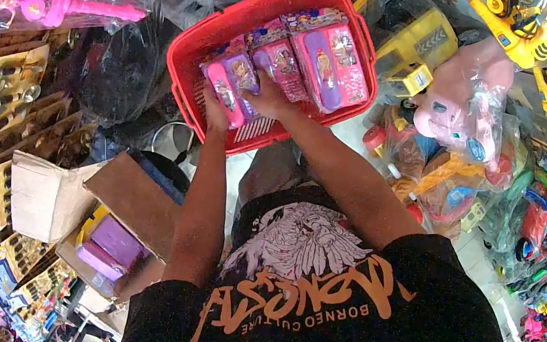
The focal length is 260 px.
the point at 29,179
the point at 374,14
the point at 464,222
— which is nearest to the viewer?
the point at 29,179

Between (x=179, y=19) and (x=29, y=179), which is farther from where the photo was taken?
(x=179, y=19)

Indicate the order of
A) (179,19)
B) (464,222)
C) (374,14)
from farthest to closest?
(464,222) → (374,14) → (179,19)

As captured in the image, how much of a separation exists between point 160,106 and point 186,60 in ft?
2.264

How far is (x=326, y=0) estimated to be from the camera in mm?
424

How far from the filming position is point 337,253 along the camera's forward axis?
29.4 cm

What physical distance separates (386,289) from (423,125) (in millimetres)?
846

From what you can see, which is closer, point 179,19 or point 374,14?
point 179,19

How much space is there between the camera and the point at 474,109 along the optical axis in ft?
1.928

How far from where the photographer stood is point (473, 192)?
36.36 inches

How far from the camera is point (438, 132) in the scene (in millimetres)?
833

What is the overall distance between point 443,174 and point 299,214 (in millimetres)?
942

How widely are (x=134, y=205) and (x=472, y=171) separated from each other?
47.63 inches

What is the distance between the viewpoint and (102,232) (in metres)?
0.699

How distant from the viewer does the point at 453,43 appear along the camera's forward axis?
780 millimetres

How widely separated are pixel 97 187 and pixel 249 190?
0.374 m

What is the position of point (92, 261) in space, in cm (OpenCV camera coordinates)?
(-58.3, 30.8, 67.1)

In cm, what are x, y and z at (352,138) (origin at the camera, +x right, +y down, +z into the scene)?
(41.8, -16.8, 133.4)

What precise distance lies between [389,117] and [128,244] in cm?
121.4

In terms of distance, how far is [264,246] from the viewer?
320mm

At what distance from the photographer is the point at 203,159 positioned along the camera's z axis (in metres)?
0.502

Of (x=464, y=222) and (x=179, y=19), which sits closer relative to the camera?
(x=179, y=19)

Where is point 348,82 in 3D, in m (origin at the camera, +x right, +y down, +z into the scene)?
(0.147, -0.168, 0.468)
